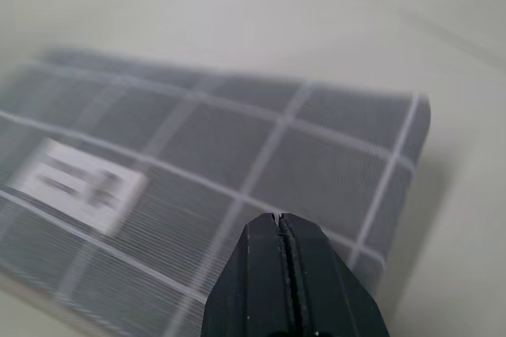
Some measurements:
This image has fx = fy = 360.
Q: What's the range from the camera to the white label at [87, 187]? I need it in cm.
A: roughly 13.2 cm
Q: The white label at [87, 187] less wide than 5.6 cm? True or false?
A: true
